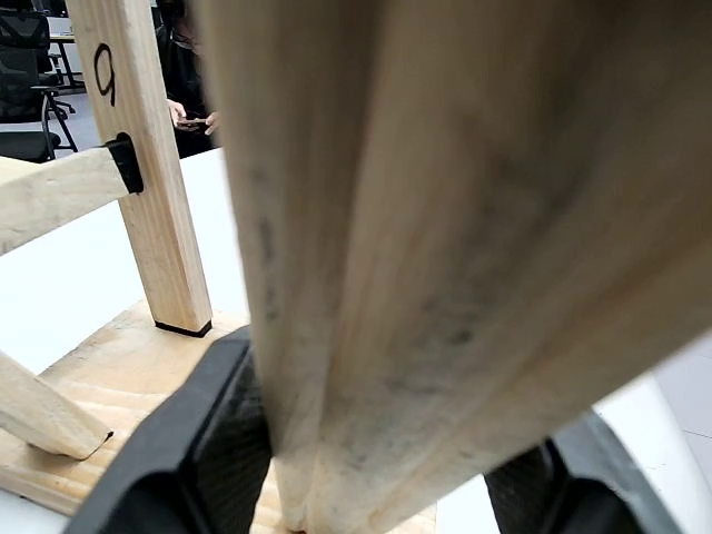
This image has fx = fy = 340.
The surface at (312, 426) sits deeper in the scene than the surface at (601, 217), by 0.03 m.
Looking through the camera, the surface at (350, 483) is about 0.08 m away.
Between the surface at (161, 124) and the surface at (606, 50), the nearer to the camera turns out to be the surface at (606, 50).
